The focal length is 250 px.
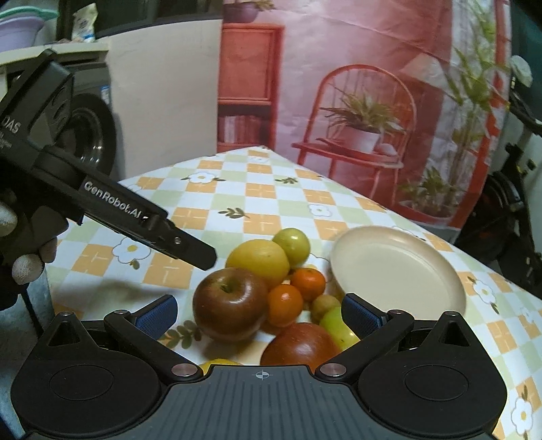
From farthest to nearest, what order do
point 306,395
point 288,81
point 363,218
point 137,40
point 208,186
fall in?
point 137,40, point 288,81, point 208,186, point 363,218, point 306,395

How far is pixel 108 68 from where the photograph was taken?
90.6cm

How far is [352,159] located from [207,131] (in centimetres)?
68.0

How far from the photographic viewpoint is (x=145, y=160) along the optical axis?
48.37 inches

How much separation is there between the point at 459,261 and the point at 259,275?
362mm

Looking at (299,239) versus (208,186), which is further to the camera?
(208,186)

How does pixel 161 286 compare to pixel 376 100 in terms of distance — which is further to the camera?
pixel 376 100

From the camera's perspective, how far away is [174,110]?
1.067m

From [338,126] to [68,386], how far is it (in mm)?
938

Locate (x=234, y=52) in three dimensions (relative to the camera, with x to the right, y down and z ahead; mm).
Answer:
(-81, -607, 669)

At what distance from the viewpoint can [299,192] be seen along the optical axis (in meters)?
0.466

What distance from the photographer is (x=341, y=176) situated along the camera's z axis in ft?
3.017

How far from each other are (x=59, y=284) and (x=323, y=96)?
0.874 m

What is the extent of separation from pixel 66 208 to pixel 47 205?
15 mm

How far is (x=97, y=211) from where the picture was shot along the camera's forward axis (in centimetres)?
10.9

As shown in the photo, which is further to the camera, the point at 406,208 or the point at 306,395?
the point at 406,208

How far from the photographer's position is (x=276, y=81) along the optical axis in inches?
28.63

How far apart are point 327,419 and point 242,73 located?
2.925ft

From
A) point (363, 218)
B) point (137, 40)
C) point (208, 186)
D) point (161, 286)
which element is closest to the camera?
point (161, 286)

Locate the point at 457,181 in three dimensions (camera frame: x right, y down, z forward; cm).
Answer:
(89.0, -24.8, 85.7)

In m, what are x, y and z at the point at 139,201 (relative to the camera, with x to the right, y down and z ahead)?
(-0.062, -0.018, 0.121)

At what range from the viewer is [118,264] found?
274 millimetres

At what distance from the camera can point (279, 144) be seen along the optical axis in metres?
0.862
